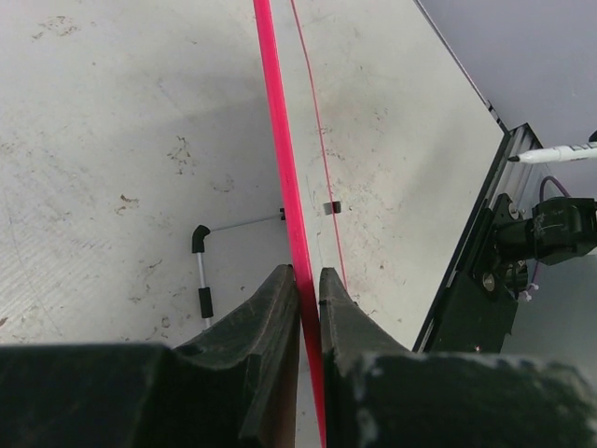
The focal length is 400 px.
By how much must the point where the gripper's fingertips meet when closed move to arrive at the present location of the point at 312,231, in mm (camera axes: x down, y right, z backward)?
(-11, 12, -298)

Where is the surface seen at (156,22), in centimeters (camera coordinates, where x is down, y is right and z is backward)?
(-19.6, -13.8, -40.3)

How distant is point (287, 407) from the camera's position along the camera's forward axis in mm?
92

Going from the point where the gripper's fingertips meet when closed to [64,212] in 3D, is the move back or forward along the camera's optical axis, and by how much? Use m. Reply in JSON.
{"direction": "forward", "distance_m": 0.175}

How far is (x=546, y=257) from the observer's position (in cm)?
54.7

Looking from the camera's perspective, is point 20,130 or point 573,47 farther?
point 573,47

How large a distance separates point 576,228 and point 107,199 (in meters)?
0.555

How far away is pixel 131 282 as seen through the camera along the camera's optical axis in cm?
33.8

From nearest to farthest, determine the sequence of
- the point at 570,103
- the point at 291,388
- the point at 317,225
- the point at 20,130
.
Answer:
1. the point at 291,388
2. the point at 20,130
3. the point at 317,225
4. the point at 570,103

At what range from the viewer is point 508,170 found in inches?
28.26

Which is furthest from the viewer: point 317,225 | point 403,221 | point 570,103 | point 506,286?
point 570,103

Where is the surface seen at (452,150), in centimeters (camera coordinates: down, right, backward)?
(-11.8, 24.9, -63.7)

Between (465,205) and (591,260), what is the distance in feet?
1.479

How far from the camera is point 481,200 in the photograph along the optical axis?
2.139 feet

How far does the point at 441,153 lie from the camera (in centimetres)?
61.8

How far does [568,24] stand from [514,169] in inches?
9.85

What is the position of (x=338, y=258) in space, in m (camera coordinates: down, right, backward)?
(0.039, 0.046, -0.461)

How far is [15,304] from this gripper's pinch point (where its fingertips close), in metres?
0.253

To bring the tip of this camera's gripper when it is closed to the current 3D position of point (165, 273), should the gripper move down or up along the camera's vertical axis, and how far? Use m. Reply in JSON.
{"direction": "down", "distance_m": 0.024}

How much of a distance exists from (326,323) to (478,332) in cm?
55.3

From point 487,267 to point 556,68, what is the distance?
15.69 inches

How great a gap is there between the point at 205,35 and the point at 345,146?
20.1 centimetres

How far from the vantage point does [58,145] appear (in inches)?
13.08

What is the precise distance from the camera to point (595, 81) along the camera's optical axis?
0.677 meters

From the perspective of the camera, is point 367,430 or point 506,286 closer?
point 367,430

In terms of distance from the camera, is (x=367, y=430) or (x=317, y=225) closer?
(x=367, y=430)

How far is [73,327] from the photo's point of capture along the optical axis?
31.0cm
